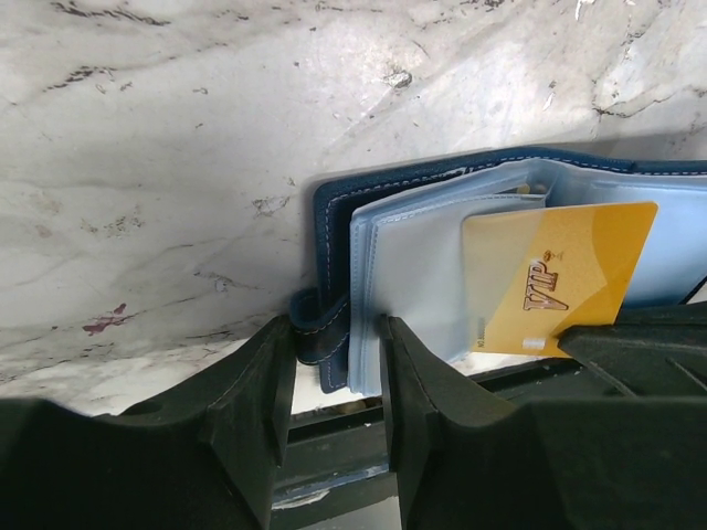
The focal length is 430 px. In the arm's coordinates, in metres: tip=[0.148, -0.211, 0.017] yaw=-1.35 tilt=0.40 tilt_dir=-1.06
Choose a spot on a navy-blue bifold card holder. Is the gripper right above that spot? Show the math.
Navy-blue bifold card holder: at (320, 309)
Going straight down, the gripper lands at: (337, 325)
Offset right in the picture: about -0.005 m
Offset up in the picture: about 0.009 m
Picture right, in the arm's axes = (cos(yaw), sin(yaw)) = (cos(-1.35), sin(-1.35)) = (0.219, -0.976)
Picture up, in the arm's axes = (-sin(yaw), cos(yaw)) = (0.976, 0.219)
Move = offset right * picture right + offset up * picture up = -0.005 * (0.219, -0.976) + 0.009 * (0.976, 0.219) = (0.008, 0.007) m
Goal = tip + move = (0.148, -0.211) + (0.008, 0.007) = (0.156, -0.204) m
Length of the move = sqrt(0.008^2 + 0.007^2) = 0.011 m
Lined up (within 0.02 m)? 0.011 < 0.02, so yes
